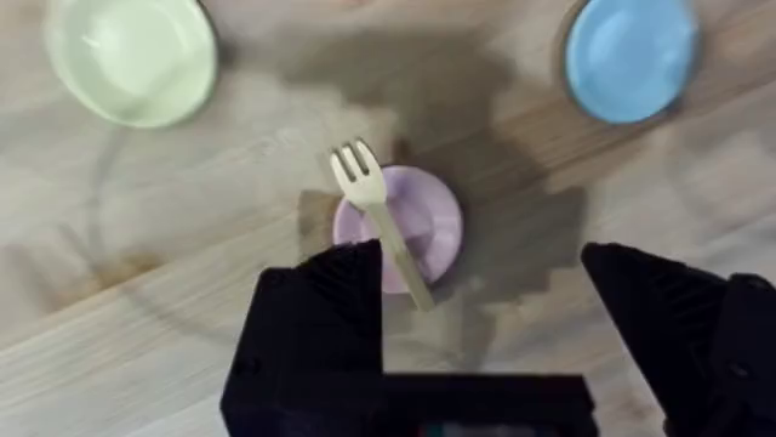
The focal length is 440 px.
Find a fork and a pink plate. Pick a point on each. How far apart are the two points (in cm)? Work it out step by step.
Fork: at (378, 217), depth ≈ 25.8 cm
Pink plate: at (405, 227), depth ≈ 27.2 cm
Offset across the image ≈ 1.7 cm
Depth offset = 27.2 − 25.8 = 1.4 cm
Total distance = √(offset across the image² + depth offset²) = √(1.7² + 1.4²) = 2.2 cm
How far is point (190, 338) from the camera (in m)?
0.281
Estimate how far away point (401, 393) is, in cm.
9.1
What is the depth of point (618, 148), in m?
0.284
